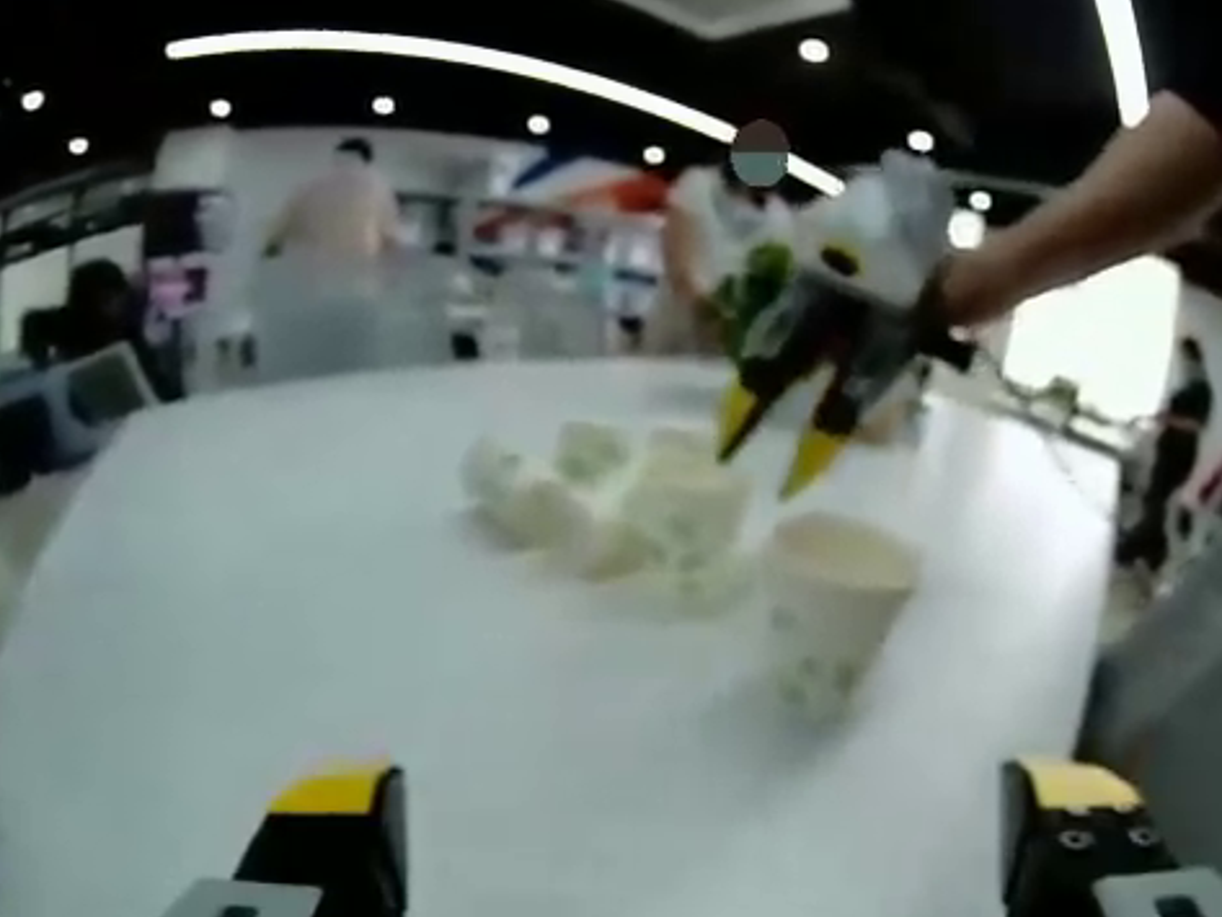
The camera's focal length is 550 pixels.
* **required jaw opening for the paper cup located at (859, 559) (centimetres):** 6.1
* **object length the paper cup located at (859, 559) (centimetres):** 9.0
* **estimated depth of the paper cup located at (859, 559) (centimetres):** 26.5
